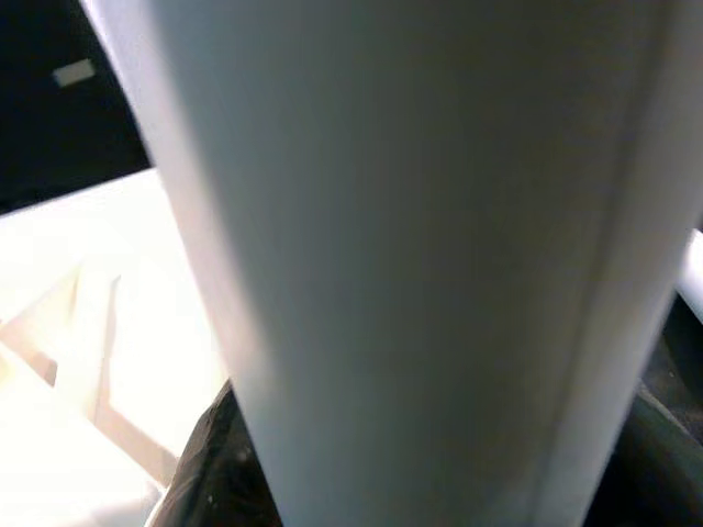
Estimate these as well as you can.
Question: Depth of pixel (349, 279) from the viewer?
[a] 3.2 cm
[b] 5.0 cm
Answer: [b]

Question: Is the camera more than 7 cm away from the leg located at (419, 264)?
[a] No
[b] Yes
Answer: [a]

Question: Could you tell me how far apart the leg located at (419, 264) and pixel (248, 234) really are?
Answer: 2.0 cm

